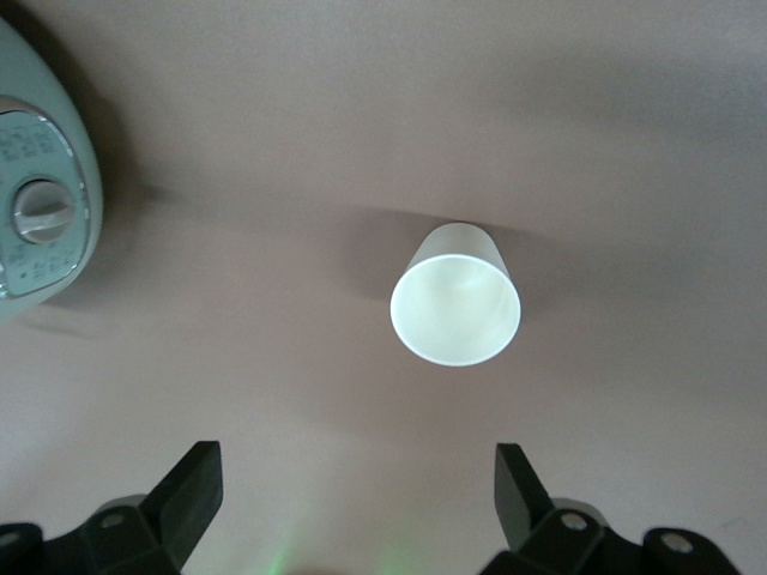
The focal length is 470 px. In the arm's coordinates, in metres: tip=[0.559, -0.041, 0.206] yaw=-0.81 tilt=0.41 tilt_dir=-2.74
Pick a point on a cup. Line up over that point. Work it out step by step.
Cup: at (438, 324)
Where the gripper would land: (403, 292)
Offset right in the image ≈ 0.021 m
Offset up in the image ≈ -0.033 m
Image right, in the arm's axes = (cos(yaw), sin(yaw)) = (cos(-0.81), sin(-0.81)) = (0.689, -0.724)
Image up, in the arm's axes = (-sin(yaw), cos(yaw)) = (0.724, 0.689)
Move = offset right · image right + offset up · image up = 0.021 · (0.689, -0.724) + (-0.033) · (0.724, 0.689) = (-0.009, -0.038) m
Target = tip + move = (0.559, -0.041) + (-0.009, -0.038) = (0.550, -0.079) m
Distance to move = √((-0.009)² + (-0.038)²) = 0.039 m
Lined up before the move (within 0.02 m)? 0.039 ≥ 0.02, so no
